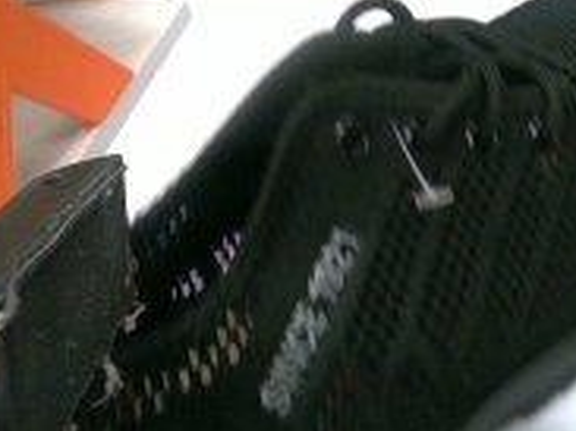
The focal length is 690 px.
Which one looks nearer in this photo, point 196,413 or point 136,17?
point 196,413

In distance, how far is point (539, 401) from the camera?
19.2cm

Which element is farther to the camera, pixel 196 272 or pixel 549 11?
pixel 549 11

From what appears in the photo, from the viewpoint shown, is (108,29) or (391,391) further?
(108,29)

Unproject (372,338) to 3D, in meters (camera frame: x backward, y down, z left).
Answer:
(-0.149, 0.026, -0.019)

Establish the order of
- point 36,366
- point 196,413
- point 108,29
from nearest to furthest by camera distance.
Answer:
point 36,366 → point 196,413 → point 108,29

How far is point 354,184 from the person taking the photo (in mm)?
155

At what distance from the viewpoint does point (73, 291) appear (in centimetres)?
8.0

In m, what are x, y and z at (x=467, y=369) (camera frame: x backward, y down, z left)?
(-0.157, 0.035, -0.041)

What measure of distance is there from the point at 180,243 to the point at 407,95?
0.063m

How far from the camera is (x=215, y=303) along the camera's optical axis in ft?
0.474

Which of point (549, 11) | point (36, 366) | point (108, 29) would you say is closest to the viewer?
point (36, 366)

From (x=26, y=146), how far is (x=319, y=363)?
0.212 m

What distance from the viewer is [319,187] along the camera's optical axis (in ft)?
0.505

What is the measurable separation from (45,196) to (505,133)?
0.119 meters

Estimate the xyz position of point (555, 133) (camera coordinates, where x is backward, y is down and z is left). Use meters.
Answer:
(-0.170, -0.021, -0.068)

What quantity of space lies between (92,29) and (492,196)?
0.883 feet

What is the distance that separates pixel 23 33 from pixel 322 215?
0.503ft

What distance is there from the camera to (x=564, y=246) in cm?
17.3

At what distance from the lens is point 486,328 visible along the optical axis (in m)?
0.160

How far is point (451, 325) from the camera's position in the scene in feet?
0.510

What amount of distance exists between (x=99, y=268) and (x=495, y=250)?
0.348 ft

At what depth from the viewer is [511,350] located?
164 millimetres
